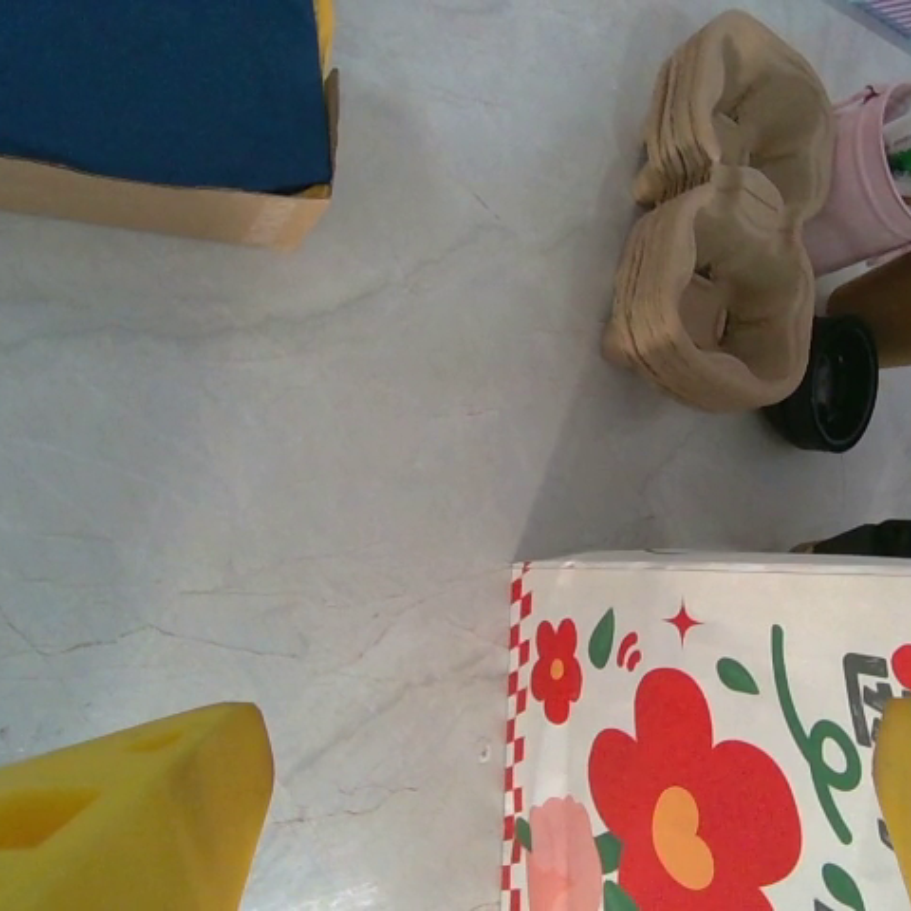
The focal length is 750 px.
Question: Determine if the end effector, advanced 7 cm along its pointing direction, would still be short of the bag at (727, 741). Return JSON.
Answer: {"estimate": true}

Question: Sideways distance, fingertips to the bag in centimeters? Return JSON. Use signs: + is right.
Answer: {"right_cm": 5.4}

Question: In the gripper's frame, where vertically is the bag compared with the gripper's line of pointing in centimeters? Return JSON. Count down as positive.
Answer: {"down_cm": 12.1}

